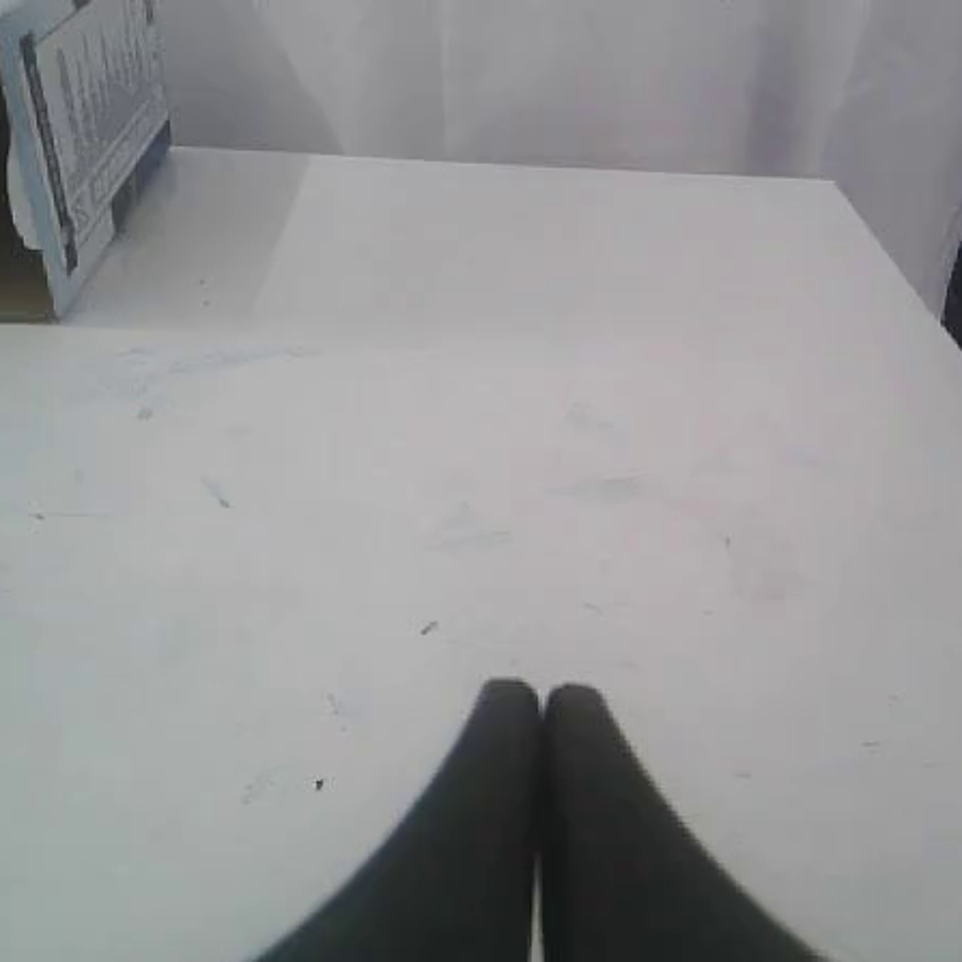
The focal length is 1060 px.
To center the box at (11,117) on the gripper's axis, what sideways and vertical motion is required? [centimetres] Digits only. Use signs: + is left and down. [+21.2, -5.4]
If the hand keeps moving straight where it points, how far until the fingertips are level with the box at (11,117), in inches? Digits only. 14.3
